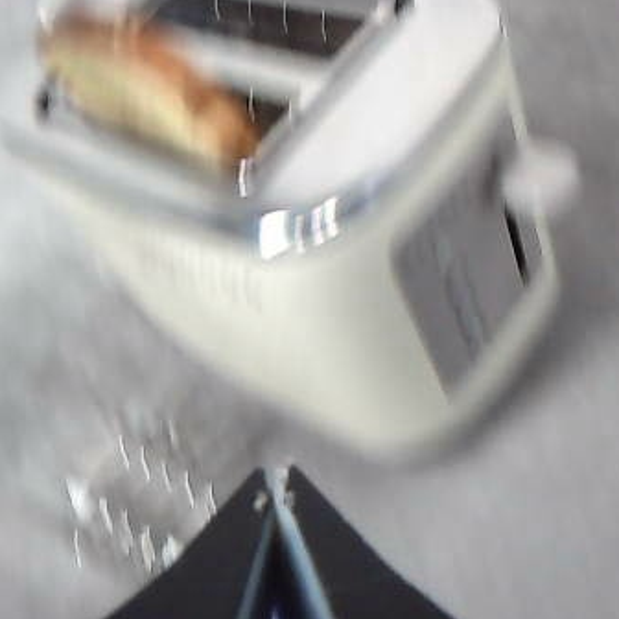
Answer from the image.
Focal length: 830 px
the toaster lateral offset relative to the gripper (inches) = right by 1.2
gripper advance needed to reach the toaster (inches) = 7.6
